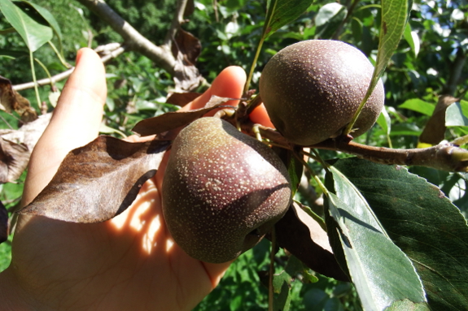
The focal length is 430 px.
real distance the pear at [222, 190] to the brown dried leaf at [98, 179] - 58 millimeters
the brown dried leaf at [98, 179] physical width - 33 millimeters
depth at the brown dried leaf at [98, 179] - 187 millimeters
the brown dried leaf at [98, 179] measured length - 70 millimeters
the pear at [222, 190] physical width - 57 millimeters
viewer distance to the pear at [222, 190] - 167 millimeters
